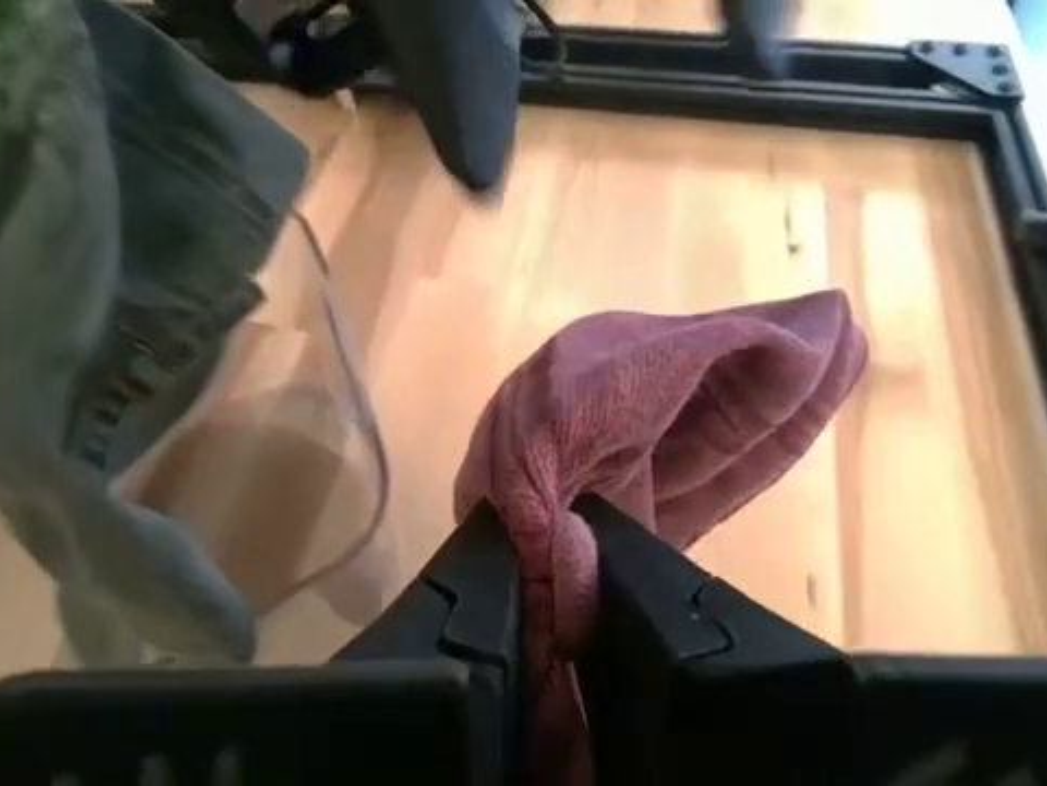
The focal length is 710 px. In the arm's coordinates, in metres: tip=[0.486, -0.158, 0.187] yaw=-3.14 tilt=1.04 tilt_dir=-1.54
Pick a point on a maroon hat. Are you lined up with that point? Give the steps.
Maroon hat: at (539, 492)
Spot straight below the gripper: (546, 516)
Offset right in the picture ≈ -0.002 m
Offset up in the picture ≈ -0.007 m (measured parallel to the ground, though from here the point appears above the landing spot)
Picture right, in the arm's axes = (cos(yaw), sin(yaw)) = (cos(-3.14), sin(-3.14)) = (-1.000, -0.002)
Picture up, in the arm's axes = (-sin(yaw), cos(yaw)) = (0.002, -1.000)
Move = offset right × picture right + offset up × picture up = -0.002 × (-1.000, -0.002) + (-0.007) × (0.002, -1.000) = (0.002, 0.007) m
Target = tip + move = (0.486, -0.158) + (0.002, 0.007) = (0.488, -0.151) m
Length of the move = √(0.002² + 0.007²) = 0.007 m
Lined up (within 0.02 m)? 0.007 < 0.02, so yes
